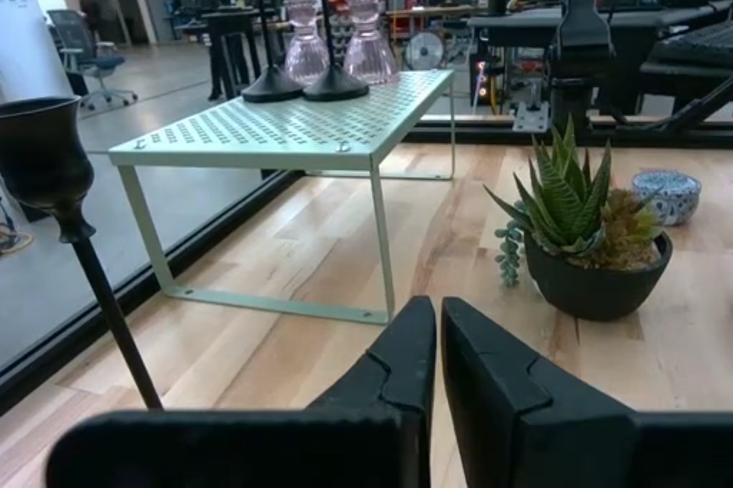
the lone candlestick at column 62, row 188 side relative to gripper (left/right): left
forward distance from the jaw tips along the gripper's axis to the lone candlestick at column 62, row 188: 4.9 cm
